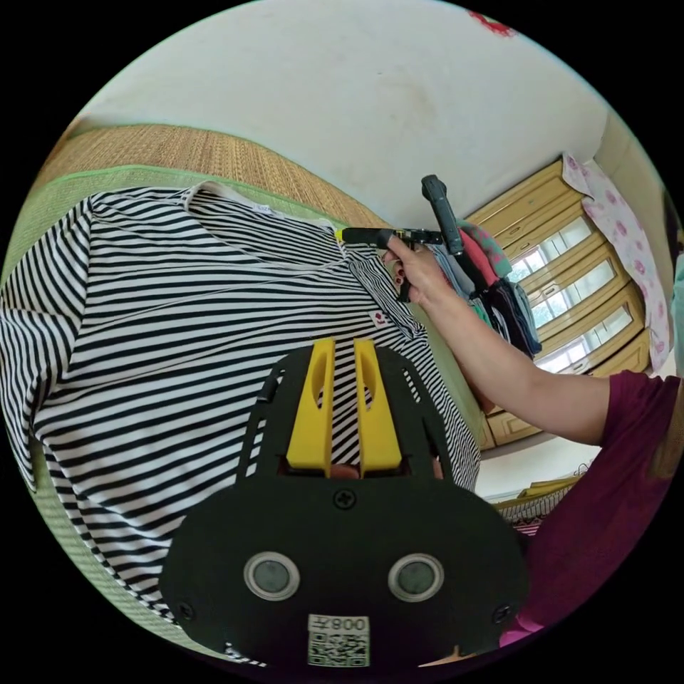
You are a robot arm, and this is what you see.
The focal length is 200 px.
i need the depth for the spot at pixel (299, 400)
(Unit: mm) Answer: 83 millimeters.
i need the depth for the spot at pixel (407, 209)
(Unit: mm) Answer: 1021 millimeters.
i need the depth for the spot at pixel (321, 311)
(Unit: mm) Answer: 302 millimeters.
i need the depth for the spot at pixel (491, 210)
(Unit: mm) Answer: 1175 millimeters.
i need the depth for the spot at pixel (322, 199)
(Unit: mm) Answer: 499 millimeters.
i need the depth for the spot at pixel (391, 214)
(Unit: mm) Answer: 1006 millimeters.
